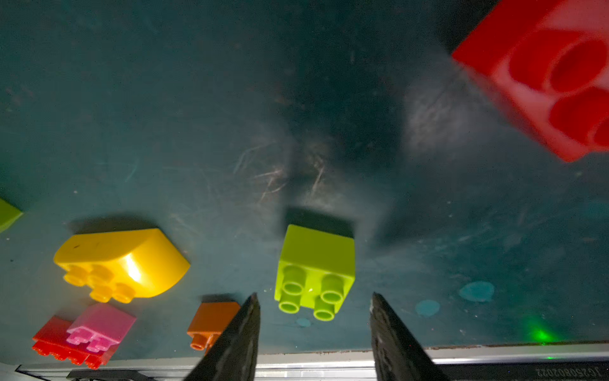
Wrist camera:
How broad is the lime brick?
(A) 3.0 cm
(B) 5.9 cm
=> A
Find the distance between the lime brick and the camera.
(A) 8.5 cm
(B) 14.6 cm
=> A
